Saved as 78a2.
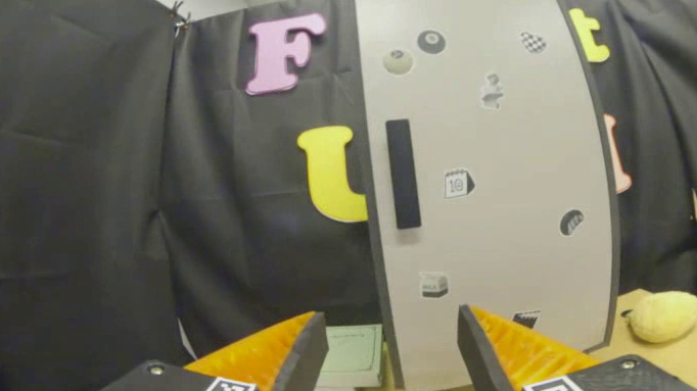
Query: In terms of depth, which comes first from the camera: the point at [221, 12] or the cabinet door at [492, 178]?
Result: the cabinet door at [492, 178]
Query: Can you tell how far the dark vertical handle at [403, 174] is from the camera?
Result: around 470 mm
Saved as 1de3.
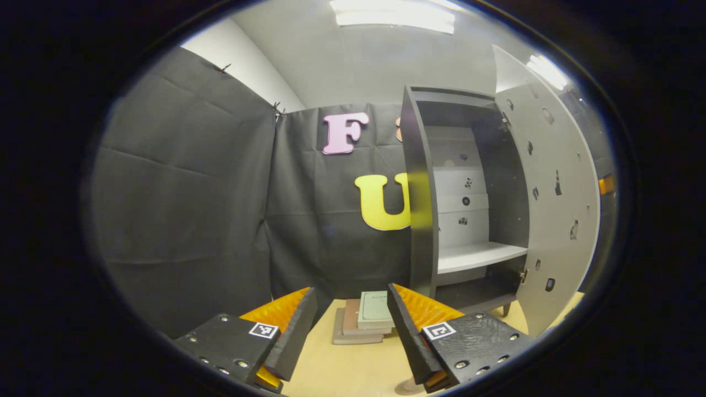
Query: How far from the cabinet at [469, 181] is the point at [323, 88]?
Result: around 2777 mm
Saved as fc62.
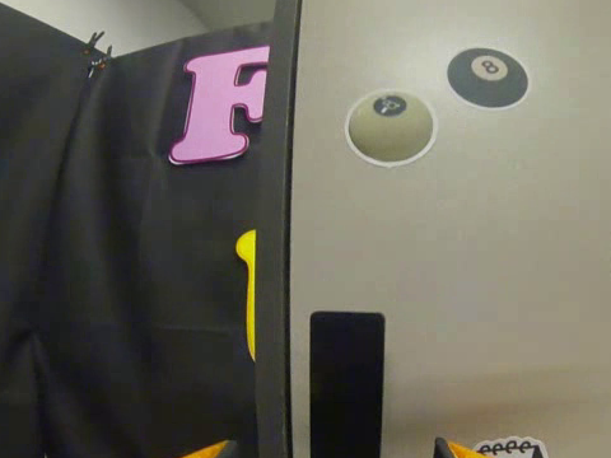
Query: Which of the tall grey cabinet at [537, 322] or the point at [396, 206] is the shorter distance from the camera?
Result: the tall grey cabinet at [537, 322]
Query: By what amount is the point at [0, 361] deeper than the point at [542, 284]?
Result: around 576 mm
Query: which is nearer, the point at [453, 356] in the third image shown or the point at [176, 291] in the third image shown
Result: the point at [453, 356] in the third image shown
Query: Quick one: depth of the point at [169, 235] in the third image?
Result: around 729 mm
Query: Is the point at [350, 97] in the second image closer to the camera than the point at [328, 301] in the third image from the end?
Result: no
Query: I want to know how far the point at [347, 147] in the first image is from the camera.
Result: around 999 mm
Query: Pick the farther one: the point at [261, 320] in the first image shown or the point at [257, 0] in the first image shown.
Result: the point at [257, 0] in the first image shown
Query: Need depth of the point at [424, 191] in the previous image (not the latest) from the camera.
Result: around 469 mm
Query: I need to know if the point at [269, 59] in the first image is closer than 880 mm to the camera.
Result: no
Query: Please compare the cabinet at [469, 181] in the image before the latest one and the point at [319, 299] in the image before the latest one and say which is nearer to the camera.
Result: the cabinet at [469, 181] in the image before the latest one
